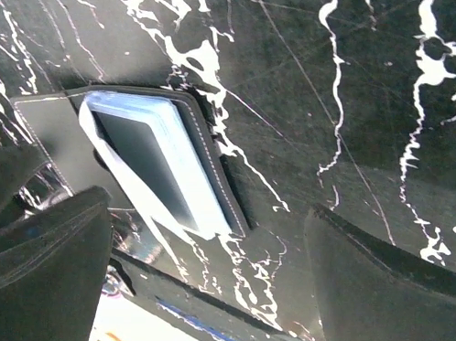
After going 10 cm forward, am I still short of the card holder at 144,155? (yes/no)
No

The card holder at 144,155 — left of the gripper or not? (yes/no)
Yes

